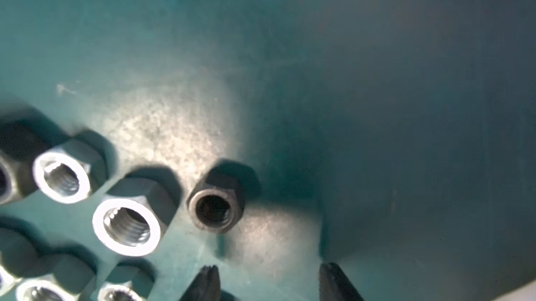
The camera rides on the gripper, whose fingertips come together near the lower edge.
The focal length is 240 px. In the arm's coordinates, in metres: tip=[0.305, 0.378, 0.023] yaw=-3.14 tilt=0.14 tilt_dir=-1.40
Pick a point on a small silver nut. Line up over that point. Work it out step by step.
Small silver nut: at (128, 283)
Spot straight below the gripper: (274, 273)
Gap right in the picture ≈ -0.060 m
Gap up in the picture ≈ -0.002 m
Picture right, in the arm's axes = (cos(yaw), sin(yaw)) = (cos(-3.14), sin(-3.14)) = (-1.000, -0.002)
Picture up, in the arm's axes = (-sin(yaw), cos(yaw)) = (0.002, -1.000)
Move = gap right × picture right + gap up × picture up = -0.060 × (-1.000, -0.002) + (-0.002) × (0.002, -1.000) = (0.060, 0.002) m
New position = tip + move = (0.305, 0.378) + (0.060, 0.002) = (0.365, 0.380) m
Distance to move = √(0.060² + 0.002²) = 0.060 m
Already lined up (within 0.02 m)? 0.060 ≥ 0.02, so no
